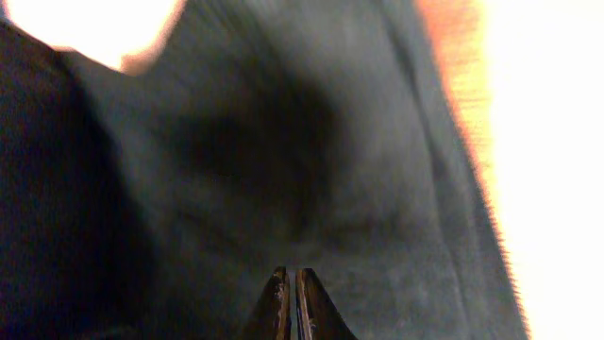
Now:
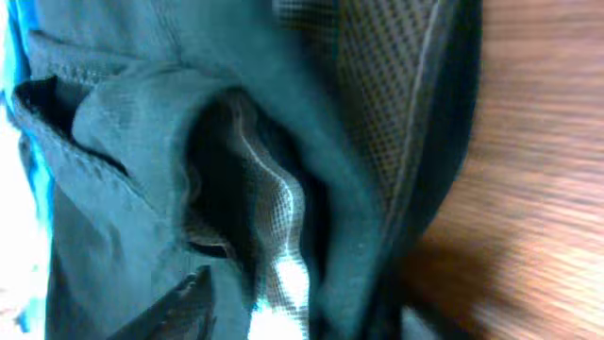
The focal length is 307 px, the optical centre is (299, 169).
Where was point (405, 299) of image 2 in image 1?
on the gripper
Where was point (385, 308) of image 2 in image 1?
on the gripper
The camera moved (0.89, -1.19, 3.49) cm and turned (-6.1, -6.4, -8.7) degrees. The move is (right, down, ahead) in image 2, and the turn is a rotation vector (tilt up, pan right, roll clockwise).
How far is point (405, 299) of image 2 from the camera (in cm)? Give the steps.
Match in image 1: it moves with the camera, so can't triangulate
Depth ≈ 7.0 cm
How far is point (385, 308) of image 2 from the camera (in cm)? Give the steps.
Match in image 1: it moves with the camera, so can't triangulate
Depth ≈ 7.8 cm
